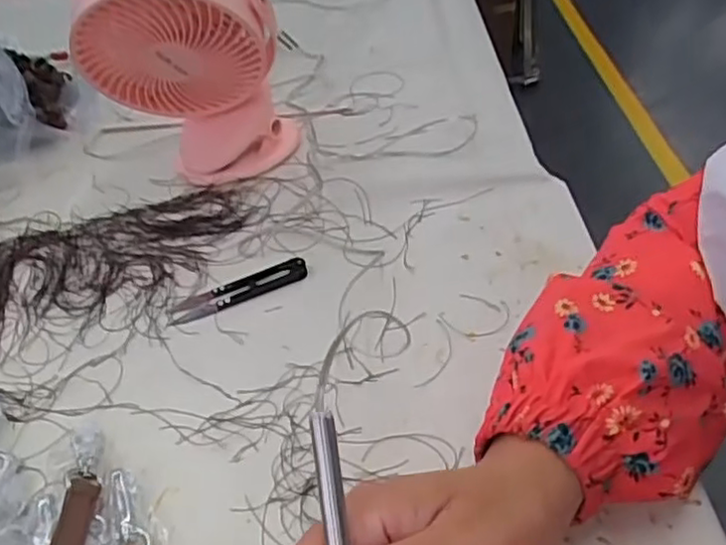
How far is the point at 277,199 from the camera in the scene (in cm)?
53.7

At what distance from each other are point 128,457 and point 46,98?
424mm

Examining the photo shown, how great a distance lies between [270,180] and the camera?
0.56 metres

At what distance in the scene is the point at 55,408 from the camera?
0.41 m

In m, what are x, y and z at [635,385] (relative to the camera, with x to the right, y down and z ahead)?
(0.116, 0.049, 0.289)

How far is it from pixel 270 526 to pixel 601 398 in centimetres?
17.5

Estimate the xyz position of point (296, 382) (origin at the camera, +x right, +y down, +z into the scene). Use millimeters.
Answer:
(-41, 68, 408)

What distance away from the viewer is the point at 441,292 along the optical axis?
1.494ft

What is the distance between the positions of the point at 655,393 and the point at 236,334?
0.842 ft

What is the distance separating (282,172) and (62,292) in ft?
0.65

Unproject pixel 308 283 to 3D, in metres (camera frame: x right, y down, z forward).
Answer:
(-0.039, 0.008, 0.473)

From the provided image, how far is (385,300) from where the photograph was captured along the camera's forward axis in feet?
1.48

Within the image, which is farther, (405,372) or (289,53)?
(289,53)

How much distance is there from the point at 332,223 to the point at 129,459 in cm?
23.4

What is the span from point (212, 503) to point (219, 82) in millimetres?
321

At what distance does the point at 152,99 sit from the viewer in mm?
543

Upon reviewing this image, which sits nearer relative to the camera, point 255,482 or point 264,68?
point 255,482

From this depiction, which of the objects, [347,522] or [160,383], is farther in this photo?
[160,383]

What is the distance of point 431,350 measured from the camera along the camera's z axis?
0.42 m

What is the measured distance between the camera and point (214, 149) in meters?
0.60

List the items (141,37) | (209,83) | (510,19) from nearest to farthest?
1. (141,37)
2. (209,83)
3. (510,19)

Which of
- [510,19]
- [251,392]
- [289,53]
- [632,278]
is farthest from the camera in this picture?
[510,19]

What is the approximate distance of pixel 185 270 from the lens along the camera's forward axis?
0.49 meters
